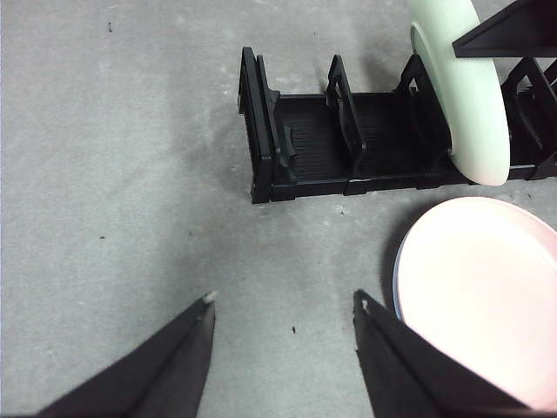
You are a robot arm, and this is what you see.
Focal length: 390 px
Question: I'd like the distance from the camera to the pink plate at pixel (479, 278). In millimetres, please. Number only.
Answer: 374

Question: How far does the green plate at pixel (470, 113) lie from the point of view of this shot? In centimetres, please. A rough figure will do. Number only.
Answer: 28

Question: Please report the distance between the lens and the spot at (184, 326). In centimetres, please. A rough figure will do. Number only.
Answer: 10

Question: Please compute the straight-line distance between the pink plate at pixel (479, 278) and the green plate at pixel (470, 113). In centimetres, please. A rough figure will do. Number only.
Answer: 17

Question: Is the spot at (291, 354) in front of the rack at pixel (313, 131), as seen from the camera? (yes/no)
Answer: yes

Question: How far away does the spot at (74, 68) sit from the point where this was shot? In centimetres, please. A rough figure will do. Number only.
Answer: 41

